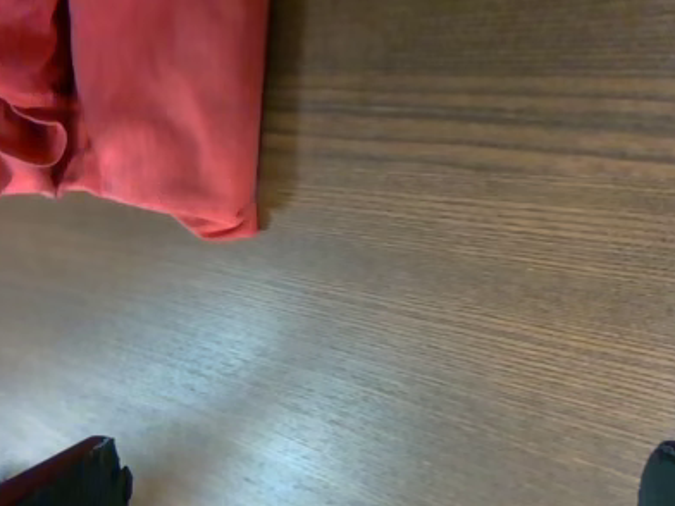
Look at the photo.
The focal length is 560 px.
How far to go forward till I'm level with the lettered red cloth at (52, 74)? About 242 mm along the axis.
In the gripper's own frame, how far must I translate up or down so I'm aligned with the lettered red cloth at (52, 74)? It's 39 mm up.
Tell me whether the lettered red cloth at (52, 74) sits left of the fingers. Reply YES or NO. YES
